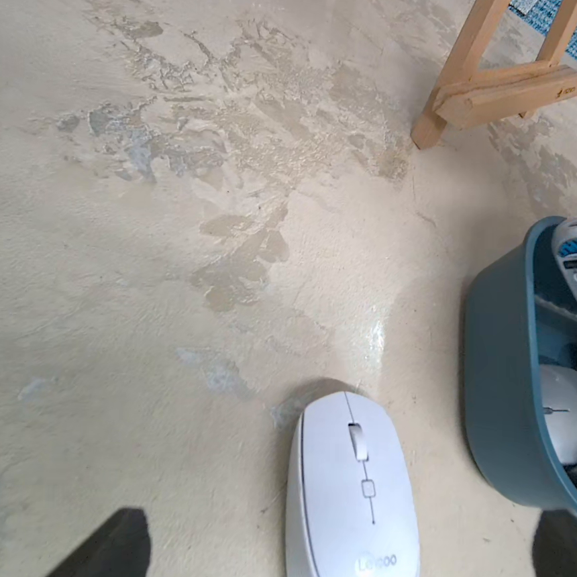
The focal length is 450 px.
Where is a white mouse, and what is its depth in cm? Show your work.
Position in the image: (352, 547)
Endpoints: (285, 527), (416, 520)
Apparent size = sqrt((416 - 285)**2 + (527 - 520)**2) = 131 px
True size ~ 5.7 cm
Depth = focal length * true size / apparent size = 450 * 5.7 / 131 = 19.6 cm
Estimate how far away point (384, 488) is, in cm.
19.8
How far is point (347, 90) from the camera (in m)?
0.32
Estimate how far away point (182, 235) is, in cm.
22.1
